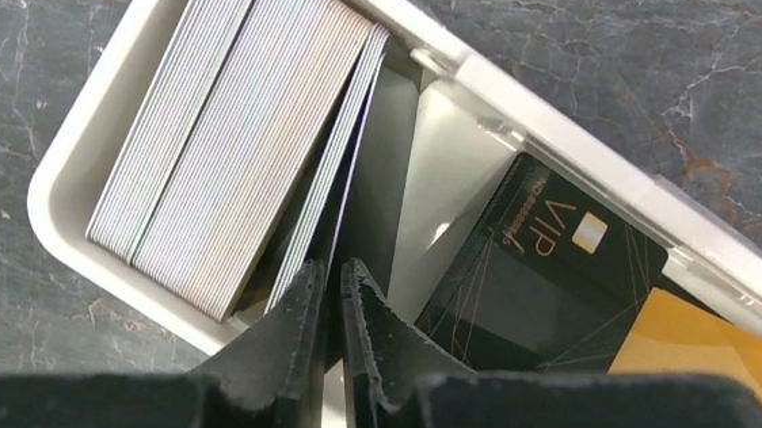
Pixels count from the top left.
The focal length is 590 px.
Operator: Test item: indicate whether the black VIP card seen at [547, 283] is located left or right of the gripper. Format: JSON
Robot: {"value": "right"}
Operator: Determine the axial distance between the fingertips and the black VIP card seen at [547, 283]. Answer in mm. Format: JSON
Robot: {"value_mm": 14}
